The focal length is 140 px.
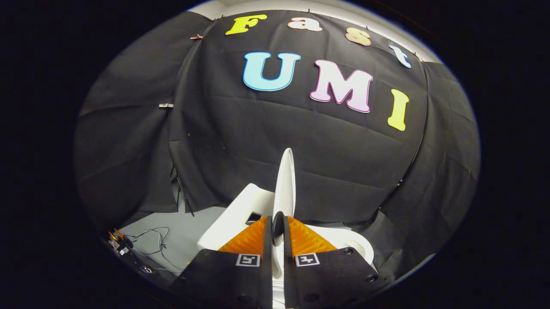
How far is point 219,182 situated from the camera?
1.089m

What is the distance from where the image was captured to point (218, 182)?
3.573 ft

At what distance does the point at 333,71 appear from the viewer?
0.620 meters

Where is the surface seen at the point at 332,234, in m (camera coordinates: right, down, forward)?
(0.268, 0.451, 0.549)

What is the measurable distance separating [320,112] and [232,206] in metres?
0.705

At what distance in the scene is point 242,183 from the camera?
1.045 metres

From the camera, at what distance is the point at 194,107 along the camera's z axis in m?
0.820

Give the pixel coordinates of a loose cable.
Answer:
(160, 242)

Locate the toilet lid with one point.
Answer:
(285, 184)

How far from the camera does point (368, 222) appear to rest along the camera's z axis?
1.079 meters

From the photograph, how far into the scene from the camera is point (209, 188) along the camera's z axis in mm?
1176

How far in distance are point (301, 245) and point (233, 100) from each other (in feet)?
2.949

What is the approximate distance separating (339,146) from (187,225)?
170.7cm

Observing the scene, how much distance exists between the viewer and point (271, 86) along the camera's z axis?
0.715m

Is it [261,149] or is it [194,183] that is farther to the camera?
[194,183]

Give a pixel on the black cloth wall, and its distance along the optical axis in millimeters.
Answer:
[344, 162], 828 millimeters

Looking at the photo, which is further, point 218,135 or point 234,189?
point 234,189

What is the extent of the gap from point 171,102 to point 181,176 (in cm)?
73.5

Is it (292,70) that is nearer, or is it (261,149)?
(292,70)

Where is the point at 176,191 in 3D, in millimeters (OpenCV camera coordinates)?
(-1258, 490, 1295)

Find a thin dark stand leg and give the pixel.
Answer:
(184,195)
